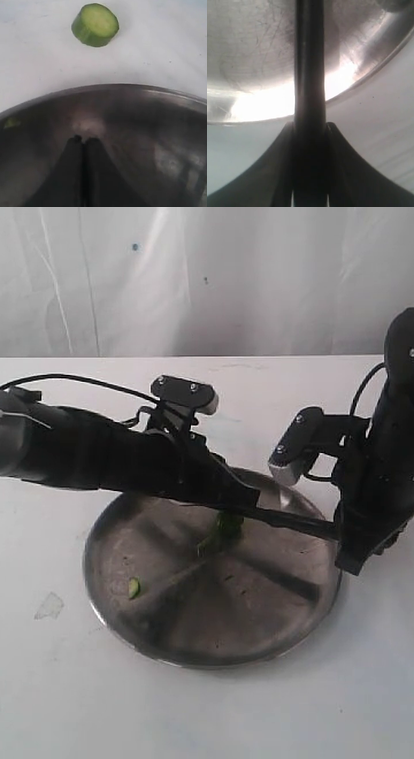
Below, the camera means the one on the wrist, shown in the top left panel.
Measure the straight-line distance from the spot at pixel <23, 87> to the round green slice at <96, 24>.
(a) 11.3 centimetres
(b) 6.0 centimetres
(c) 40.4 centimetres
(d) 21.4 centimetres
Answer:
(b) 6.0 centimetres
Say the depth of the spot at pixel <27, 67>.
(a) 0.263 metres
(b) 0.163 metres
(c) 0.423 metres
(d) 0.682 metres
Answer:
(b) 0.163 metres
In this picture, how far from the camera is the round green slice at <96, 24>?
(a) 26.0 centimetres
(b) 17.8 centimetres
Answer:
(b) 17.8 centimetres
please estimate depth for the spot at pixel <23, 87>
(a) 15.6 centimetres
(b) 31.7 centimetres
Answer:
(a) 15.6 centimetres
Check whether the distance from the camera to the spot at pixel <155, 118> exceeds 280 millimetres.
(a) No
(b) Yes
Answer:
(a) No
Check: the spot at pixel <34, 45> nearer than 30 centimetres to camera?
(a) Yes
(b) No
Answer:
(a) Yes
